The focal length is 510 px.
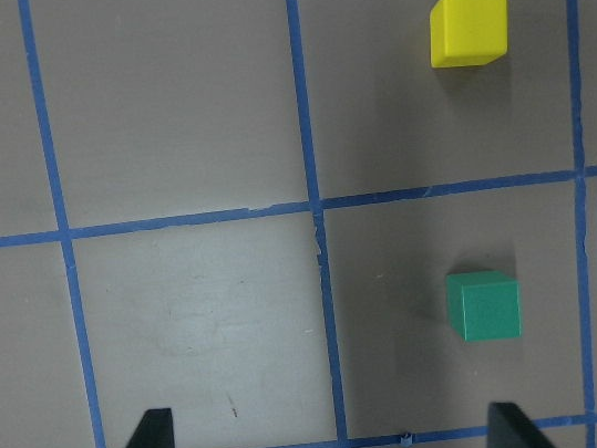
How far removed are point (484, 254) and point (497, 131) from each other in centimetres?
11.5

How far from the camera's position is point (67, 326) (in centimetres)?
49.6

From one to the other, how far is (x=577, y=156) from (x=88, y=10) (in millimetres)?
465

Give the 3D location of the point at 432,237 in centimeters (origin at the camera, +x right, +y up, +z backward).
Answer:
(12.6, -1.3, -48.3)

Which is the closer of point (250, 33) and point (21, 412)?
point (250, 33)

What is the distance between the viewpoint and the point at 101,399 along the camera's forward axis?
50.4 centimetres

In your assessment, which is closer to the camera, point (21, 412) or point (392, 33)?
point (392, 33)

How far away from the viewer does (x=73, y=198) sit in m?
0.482

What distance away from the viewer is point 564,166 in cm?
47.5

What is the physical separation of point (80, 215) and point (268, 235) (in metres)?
0.180

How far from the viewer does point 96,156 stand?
1.565 feet

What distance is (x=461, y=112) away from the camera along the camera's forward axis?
1.544 feet

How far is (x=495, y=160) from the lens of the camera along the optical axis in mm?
475

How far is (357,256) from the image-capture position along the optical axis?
486 mm

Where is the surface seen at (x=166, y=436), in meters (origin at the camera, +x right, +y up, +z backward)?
(-0.035, -0.057, -0.136)

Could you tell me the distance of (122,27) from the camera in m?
0.463

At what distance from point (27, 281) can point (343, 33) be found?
0.380m

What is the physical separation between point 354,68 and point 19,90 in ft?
1.017

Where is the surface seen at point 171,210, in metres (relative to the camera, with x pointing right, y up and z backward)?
(-0.120, 0.013, -0.482)

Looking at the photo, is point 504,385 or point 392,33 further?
point 504,385

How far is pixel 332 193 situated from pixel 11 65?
12.55 inches
